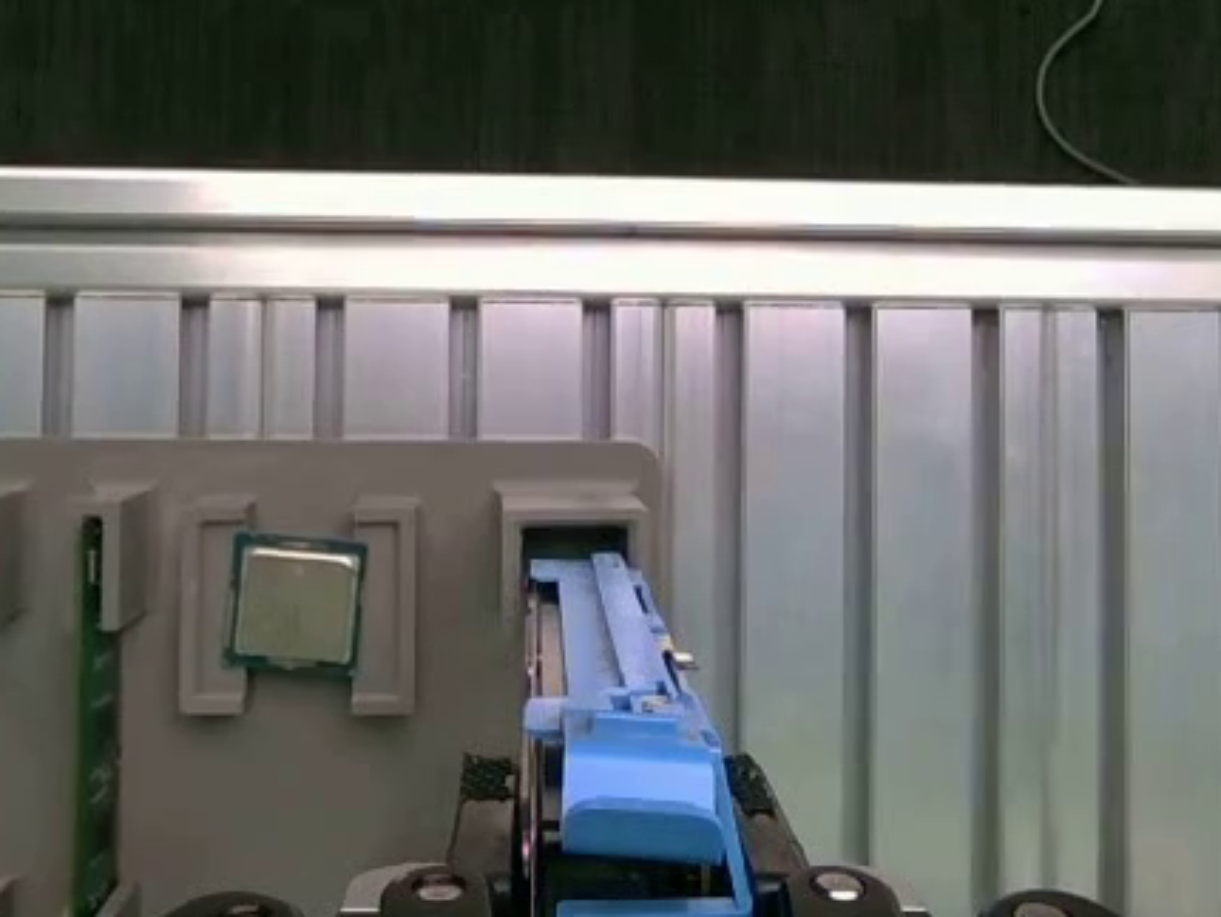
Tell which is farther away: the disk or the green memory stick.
The green memory stick, I'd say.
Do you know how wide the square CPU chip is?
It's about 36 millimetres across.
